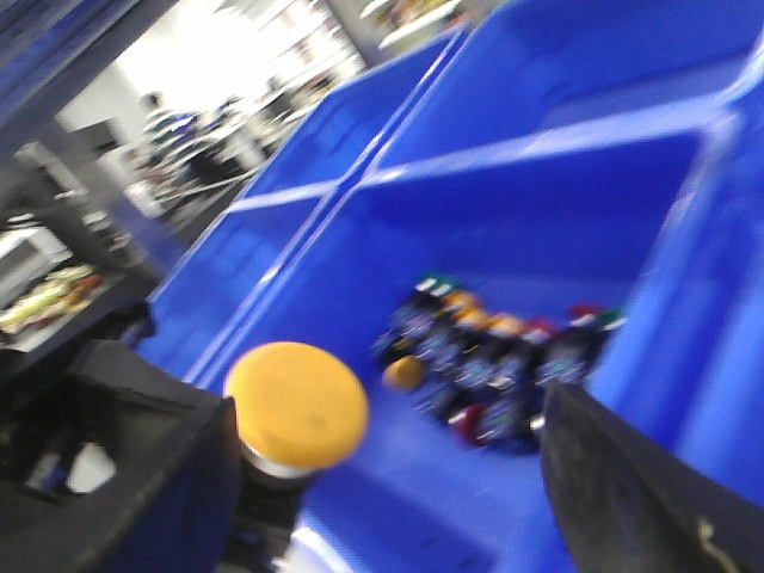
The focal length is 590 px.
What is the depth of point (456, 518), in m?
0.474
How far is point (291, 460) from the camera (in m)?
0.147
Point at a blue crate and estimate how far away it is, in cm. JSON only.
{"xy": [356, 118], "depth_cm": 113.4}
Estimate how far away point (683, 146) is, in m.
0.358
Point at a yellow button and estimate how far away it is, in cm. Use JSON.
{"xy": [301, 400], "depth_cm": 15.4}
